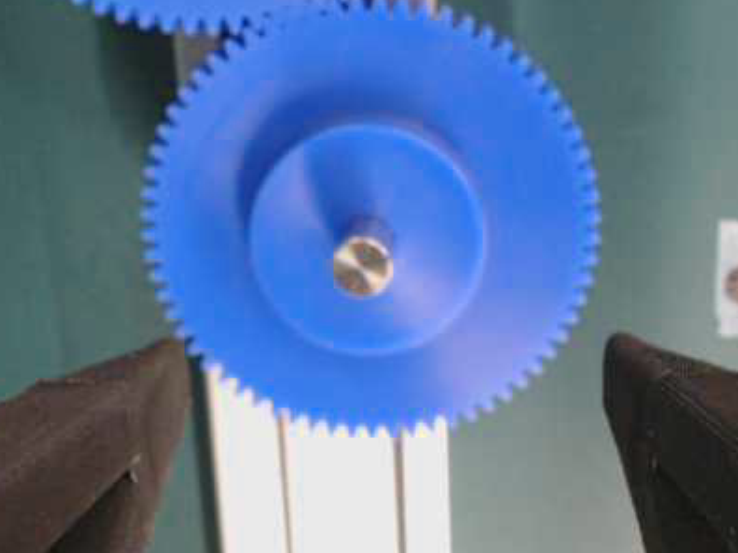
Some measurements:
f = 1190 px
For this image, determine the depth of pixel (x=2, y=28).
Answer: 0.313m
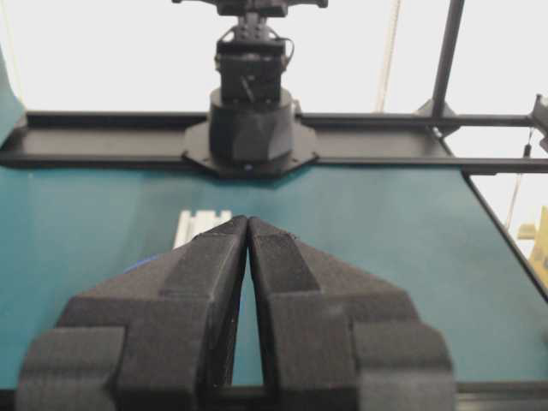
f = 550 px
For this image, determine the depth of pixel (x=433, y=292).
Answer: 0.576m
